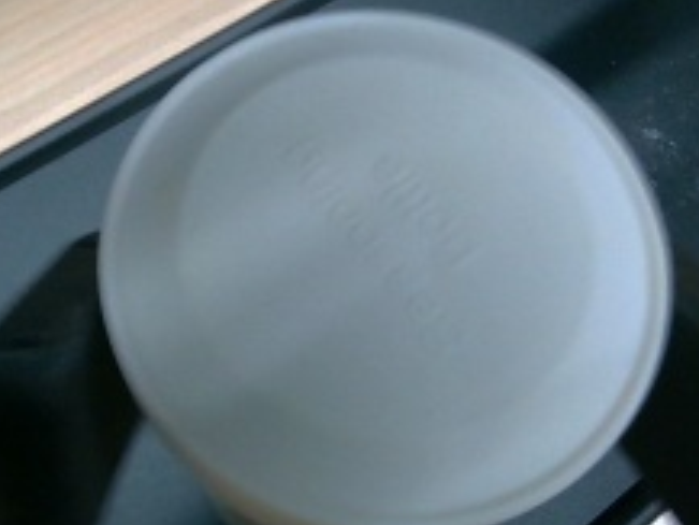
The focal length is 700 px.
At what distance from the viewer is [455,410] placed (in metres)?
0.076

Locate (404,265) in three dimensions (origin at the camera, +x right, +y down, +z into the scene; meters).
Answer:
(0.006, 0.000, 0.082)

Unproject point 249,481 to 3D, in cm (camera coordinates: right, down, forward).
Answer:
(-1.0, 2.3, 7.2)

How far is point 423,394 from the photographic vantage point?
7.7cm

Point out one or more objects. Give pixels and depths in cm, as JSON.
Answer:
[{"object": "white-lidded round container", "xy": [384, 275], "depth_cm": 8.1}]

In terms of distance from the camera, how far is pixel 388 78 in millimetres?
91

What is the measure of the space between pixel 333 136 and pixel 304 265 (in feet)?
0.057

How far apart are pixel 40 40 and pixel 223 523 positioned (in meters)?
0.206

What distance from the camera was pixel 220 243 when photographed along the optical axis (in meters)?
0.081

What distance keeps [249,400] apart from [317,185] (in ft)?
0.089

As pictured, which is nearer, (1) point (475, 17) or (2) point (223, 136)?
(2) point (223, 136)

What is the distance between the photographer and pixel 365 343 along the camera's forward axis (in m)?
0.078

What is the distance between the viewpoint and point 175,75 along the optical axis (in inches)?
10.58

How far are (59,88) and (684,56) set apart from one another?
0.248 m

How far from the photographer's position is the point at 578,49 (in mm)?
279

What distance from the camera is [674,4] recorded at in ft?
0.959

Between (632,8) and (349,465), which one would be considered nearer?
(349,465)
